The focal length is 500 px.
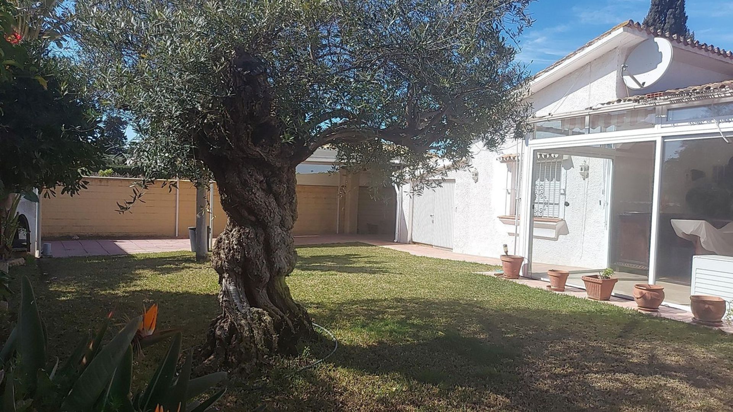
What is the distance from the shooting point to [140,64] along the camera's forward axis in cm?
418

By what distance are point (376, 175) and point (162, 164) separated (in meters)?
2.82

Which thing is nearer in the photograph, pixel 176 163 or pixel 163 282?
pixel 176 163

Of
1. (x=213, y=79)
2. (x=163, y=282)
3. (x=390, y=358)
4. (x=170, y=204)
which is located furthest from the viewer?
(x=170, y=204)

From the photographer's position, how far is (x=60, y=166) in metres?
4.96

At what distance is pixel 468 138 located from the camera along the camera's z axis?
5.65 meters

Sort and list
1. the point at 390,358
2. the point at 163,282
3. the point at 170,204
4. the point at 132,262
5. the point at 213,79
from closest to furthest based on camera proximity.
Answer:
the point at 213,79 < the point at 390,358 < the point at 163,282 < the point at 132,262 < the point at 170,204

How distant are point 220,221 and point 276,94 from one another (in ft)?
47.8

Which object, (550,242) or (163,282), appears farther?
(550,242)

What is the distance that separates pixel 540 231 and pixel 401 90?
26.0 feet

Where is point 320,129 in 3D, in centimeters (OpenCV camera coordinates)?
(-47, -78, 513)

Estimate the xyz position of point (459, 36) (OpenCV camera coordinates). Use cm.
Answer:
(87, -159, 471)

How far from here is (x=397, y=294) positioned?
8.67 m

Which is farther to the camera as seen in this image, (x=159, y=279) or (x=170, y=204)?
(x=170, y=204)

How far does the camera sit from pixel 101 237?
16.9m

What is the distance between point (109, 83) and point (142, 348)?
267cm

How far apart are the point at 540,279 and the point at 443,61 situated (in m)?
7.21

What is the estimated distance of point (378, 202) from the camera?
2086cm

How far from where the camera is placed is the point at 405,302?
8023 mm

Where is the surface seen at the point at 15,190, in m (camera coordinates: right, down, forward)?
(-3.63, -0.16, 5.19)

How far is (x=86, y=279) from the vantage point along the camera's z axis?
9484 mm

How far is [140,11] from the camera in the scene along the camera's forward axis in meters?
4.81

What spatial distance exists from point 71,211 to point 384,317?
13857mm
